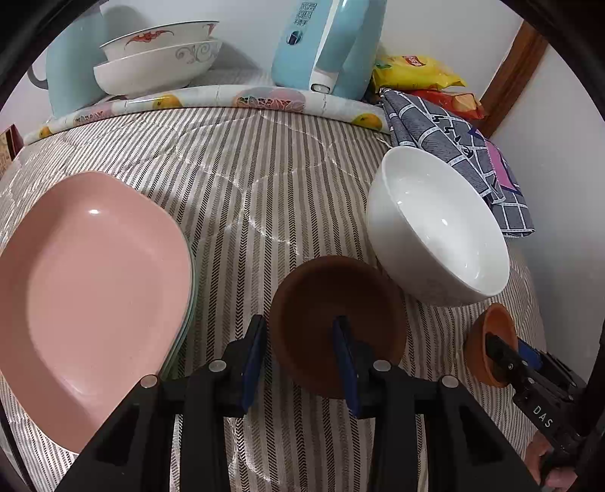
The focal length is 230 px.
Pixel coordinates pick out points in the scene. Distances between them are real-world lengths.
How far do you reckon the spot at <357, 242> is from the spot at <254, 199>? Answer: approx 8.2cm
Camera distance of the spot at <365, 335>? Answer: 12.3cm from the camera.
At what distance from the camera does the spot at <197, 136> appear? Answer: Depth: 18.7cm.
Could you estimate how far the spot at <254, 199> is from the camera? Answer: Depth: 16.4cm.
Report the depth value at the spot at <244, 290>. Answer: The depth is 13.3cm.
